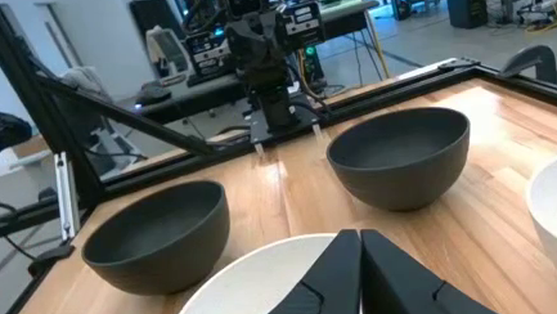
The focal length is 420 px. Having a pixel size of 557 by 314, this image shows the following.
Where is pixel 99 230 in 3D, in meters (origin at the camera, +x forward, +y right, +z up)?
(0.473, -0.193, -0.081)

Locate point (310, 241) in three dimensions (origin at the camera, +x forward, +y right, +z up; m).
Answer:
(0.341, 0.027, -0.070)

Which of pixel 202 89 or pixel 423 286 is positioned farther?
pixel 202 89

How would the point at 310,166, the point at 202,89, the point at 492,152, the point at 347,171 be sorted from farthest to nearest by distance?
the point at 202,89 > the point at 310,166 > the point at 492,152 > the point at 347,171

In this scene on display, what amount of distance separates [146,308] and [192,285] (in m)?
0.052

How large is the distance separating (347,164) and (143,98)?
37.07 inches

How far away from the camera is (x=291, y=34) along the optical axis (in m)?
0.579

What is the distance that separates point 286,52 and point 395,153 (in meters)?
0.211

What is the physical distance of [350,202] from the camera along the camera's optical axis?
0.510m

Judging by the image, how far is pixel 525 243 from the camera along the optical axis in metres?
0.344

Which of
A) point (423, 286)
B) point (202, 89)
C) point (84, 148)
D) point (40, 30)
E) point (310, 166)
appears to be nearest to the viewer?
point (423, 286)

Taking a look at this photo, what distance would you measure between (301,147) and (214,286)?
44.0 cm

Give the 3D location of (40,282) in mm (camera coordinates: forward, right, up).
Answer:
(589, -318, -170)

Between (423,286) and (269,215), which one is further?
(269,215)

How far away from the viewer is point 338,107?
81.5 centimetres

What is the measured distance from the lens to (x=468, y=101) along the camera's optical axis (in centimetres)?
67.7

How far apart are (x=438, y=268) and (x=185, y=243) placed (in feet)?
0.754

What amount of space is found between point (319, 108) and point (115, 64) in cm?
485.9

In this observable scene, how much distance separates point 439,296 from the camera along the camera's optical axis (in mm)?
66

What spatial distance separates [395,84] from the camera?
0.829 m

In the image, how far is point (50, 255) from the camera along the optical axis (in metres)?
0.648

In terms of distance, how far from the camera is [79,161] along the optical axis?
0.785 m

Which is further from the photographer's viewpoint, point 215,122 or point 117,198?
point 215,122
